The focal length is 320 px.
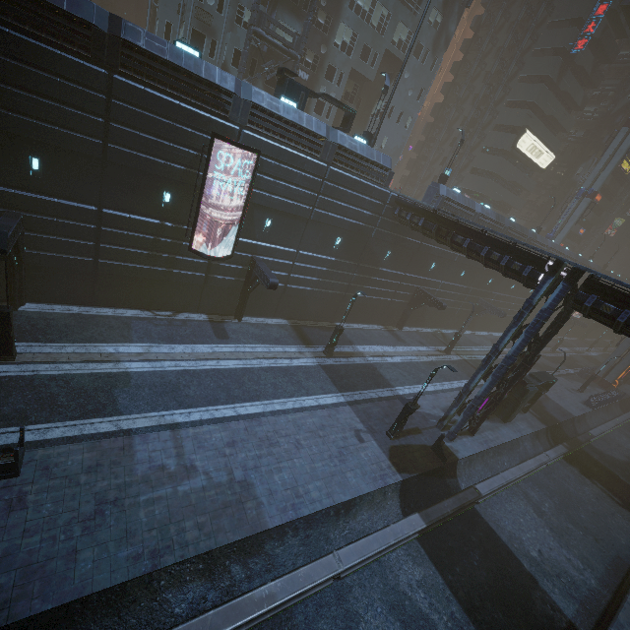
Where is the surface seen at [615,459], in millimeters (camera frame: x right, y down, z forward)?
(26955, 12926, 28234)

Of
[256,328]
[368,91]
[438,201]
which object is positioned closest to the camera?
[256,328]

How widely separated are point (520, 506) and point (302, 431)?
14.1 m

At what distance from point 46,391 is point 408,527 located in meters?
16.4

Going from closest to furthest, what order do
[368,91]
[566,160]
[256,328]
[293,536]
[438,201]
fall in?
[293,536] < [256,328] < [438,201] < [368,91] < [566,160]

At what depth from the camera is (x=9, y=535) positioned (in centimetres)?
879

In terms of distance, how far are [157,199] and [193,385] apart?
10.3 metres

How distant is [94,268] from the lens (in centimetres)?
1777

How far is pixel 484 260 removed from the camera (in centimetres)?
1894

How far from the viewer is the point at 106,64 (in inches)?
538

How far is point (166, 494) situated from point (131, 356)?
307 inches

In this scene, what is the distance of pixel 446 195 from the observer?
90.6ft

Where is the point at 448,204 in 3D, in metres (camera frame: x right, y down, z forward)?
(12.05, -10.01, 28.47)

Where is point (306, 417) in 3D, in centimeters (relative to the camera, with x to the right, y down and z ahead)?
(-45, 556, 1703)

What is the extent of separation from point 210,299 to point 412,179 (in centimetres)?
4837

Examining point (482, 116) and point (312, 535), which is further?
point (482, 116)

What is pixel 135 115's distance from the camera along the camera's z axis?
14742 mm

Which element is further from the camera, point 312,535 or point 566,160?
point 566,160

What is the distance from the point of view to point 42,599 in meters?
7.99

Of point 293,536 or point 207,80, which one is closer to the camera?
point 293,536

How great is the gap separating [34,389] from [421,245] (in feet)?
92.3

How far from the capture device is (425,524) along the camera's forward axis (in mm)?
14414

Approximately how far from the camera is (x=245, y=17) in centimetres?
2556
